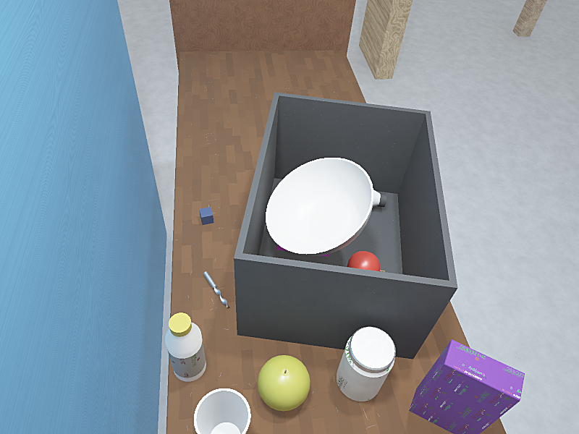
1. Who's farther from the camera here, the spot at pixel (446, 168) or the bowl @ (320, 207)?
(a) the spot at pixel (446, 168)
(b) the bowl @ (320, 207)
a
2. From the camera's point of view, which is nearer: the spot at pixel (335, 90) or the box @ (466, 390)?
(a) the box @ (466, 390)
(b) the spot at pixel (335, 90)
a
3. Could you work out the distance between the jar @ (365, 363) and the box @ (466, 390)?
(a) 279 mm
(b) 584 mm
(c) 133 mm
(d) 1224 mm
c
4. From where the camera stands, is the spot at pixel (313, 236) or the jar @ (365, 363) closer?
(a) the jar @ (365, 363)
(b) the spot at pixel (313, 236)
a
